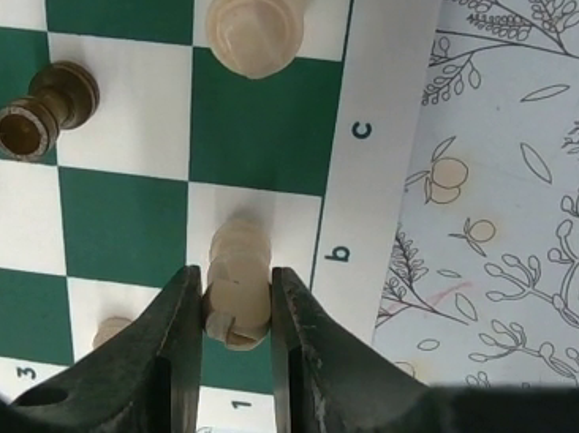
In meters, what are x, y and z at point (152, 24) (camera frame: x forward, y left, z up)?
(0.148, 0.034, 0.047)

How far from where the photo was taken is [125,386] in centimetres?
7.9

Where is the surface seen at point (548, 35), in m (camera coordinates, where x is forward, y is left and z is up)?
(0.149, -0.060, 0.042)

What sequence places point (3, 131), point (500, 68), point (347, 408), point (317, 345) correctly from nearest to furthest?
point (347, 408) → point (317, 345) → point (3, 131) → point (500, 68)

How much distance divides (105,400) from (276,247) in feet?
0.353

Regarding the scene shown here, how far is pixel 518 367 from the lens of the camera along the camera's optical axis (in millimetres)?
197

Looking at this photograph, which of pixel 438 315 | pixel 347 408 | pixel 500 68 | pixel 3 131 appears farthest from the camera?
pixel 438 315

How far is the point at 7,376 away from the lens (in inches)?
8.18

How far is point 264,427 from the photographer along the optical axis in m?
0.213

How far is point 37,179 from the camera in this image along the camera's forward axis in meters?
0.170

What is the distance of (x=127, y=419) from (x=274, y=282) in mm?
75

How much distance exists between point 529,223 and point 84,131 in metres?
0.123

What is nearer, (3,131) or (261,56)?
(261,56)

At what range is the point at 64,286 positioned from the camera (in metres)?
0.188

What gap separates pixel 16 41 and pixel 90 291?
0.254 feet

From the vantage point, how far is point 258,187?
0.169m

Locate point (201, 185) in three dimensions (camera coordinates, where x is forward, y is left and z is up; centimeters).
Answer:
(16.9, 2.4, 0.8)

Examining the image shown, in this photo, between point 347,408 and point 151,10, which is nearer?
point 347,408

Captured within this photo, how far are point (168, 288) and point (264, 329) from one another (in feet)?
0.091

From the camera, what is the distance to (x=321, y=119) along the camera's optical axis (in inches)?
6.26

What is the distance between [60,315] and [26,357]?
2.4 cm

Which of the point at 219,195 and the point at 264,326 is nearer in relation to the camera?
the point at 264,326

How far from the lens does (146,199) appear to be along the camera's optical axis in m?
0.172
